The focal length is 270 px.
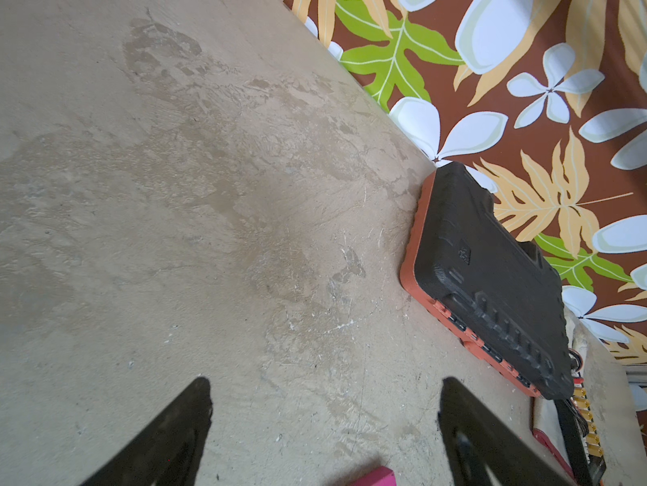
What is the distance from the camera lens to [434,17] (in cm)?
34.5

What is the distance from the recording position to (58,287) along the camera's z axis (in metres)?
0.160

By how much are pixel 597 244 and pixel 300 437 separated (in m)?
0.584

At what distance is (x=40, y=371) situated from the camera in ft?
0.481

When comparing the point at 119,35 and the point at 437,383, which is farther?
the point at 437,383

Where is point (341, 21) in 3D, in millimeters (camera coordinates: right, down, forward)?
(26, -297, 388)

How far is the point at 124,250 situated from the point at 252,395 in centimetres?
12.7

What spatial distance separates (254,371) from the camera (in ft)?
0.664

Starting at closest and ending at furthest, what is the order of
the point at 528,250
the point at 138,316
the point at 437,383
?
the point at 138,316
the point at 437,383
the point at 528,250

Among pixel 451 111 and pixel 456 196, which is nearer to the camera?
pixel 456 196

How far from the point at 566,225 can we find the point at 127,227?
629 millimetres

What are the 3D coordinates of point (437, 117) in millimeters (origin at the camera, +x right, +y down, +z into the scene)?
(182, -187, 430)

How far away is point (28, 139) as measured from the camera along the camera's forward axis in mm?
173

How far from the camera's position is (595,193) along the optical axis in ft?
1.372

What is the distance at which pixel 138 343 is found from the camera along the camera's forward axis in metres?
0.172

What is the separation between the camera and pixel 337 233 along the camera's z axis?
0.286 metres
